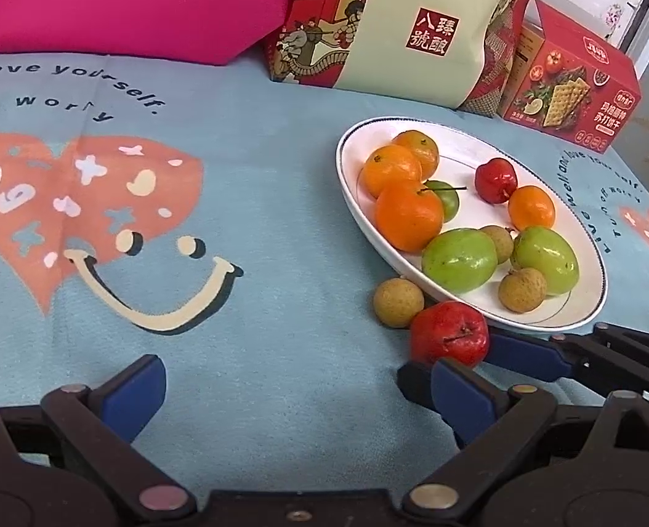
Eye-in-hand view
Of the point at column 588, row 70 and the point at column 77, row 349, the more remote from the camera is the point at column 588, row 70.
The point at column 440, row 392 appears at a camera distance of 13.2 centimeters.
From the lens, the point at column 73, row 279 is about 16.9 centimeters away.
Of the point at column 329, row 26 and the point at column 223, row 151, nearest the camera position is the point at column 223, row 151.
Along the camera's viewing axis, the point at column 109, row 144 is 23.9 centimeters out.
Measured in 3D, the distance from the point at column 109, row 144 to the point at column 223, row 151 is 7.1 centimeters.
distance from the point at column 588, row 70 to the point at column 440, row 392 is roughly 50.8 centimeters
